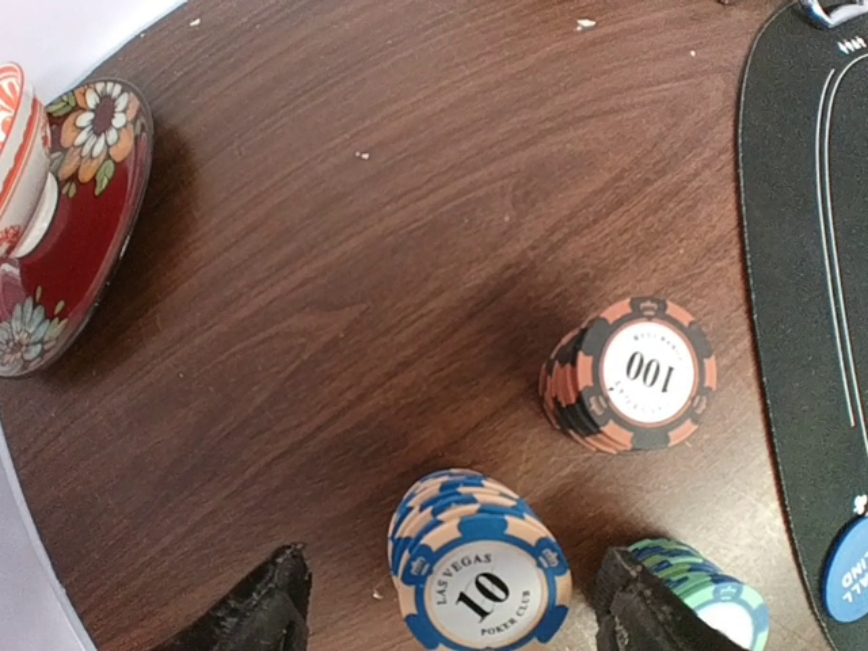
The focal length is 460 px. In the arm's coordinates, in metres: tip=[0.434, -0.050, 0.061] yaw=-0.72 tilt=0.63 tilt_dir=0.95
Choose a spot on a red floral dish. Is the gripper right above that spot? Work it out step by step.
Red floral dish: at (52, 285)
Spot straight below the gripper: (450, 574)
Gap right in the picture ≈ -0.193 m
Gap up in the picture ≈ 0.090 m
Picture right, in the arm's axes = (cos(yaw), sin(yaw)) = (cos(-0.72), sin(-0.72)) = (0.752, -0.659)
Picture up, in the arm's axes = (-sin(yaw), cos(yaw)) = (0.659, 0.752)
Move = gap right * picture right + gap up * picture up = -0.193 * (0.752, -0.659) + 0.090 * (0.659, 0.752) = (-0.086, 0.195) m
Target = tip + move = (0.434, -0.050) + (-0.086, 0.195) = (0.348, 0.145) m
Length of the move = sqrt((-0.086)^2 + 0.195^2) = 0.213 m
Lined up (within 0.02 m)? 0.213 >= 0.02, so no
